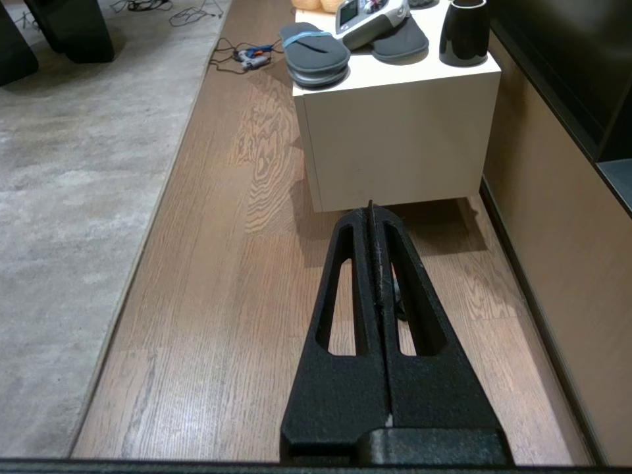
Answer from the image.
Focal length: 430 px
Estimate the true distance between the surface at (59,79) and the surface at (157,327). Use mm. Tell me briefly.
1533mm or so.
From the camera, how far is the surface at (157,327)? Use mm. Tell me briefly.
The depth is 951mm.
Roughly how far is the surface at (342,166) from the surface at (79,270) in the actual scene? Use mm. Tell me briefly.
roughly 730mm
